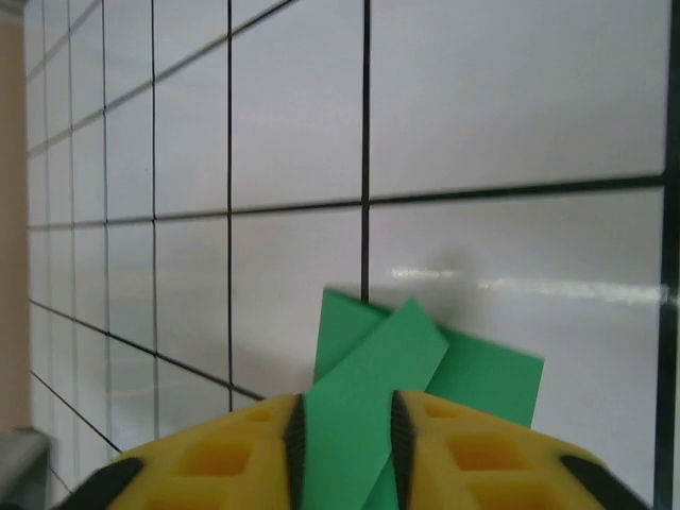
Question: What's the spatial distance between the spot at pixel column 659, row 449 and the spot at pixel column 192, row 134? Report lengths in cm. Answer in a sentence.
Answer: Measured point to point, the spot at pixel column 659, row 449 and the spot at pixel column 192, row 134 are 27.0 cm apart.

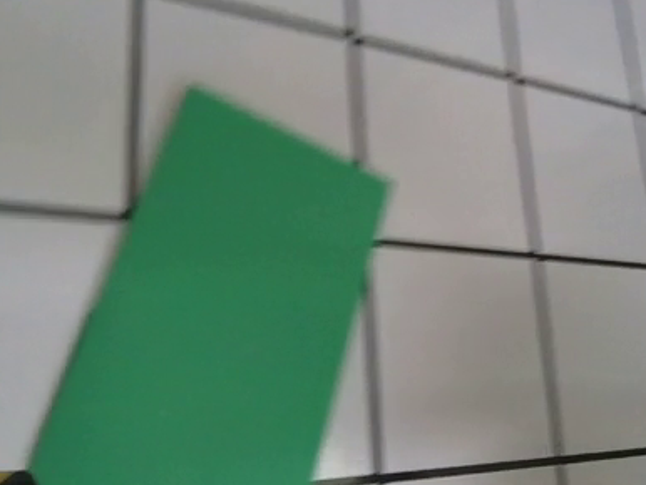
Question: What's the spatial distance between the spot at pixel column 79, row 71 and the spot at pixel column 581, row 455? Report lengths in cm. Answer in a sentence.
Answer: Measured point to point, the spot at pixel column 79, row 71 and the spot at pixel column 581, row 455 are 28.2 cm apart.

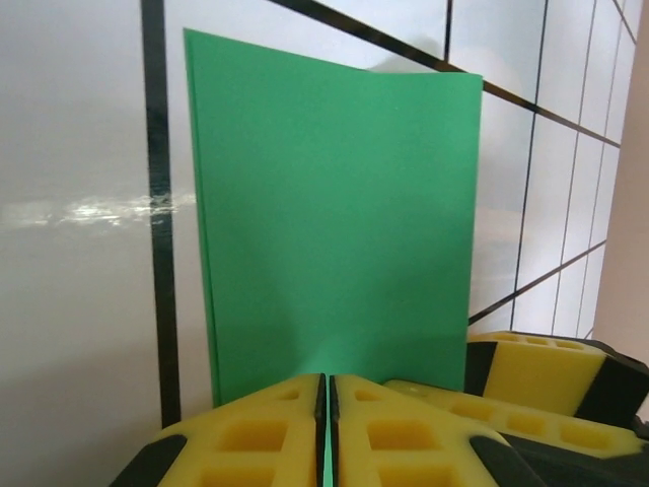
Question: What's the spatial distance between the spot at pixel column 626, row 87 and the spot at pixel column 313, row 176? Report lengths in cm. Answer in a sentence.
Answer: Measured point to point, the spot at pixel column 626, row 87 and the spot at pixel column 313, row 176 are 45.5 cm apart.

